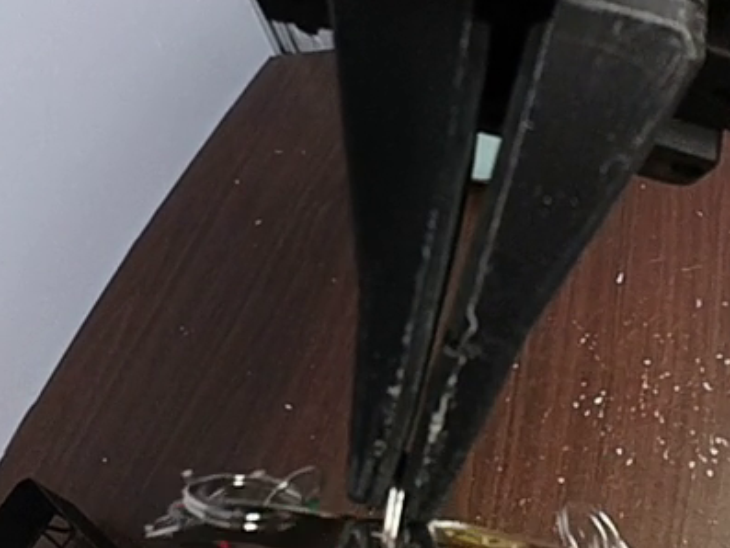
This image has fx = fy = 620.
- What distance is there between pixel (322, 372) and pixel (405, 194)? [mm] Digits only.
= 417
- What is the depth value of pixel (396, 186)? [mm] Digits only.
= 75
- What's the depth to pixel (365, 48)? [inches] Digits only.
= 2.8
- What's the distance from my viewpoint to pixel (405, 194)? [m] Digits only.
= 0.075
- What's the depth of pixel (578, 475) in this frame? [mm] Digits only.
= 364
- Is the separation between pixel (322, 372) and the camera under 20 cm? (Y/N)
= N
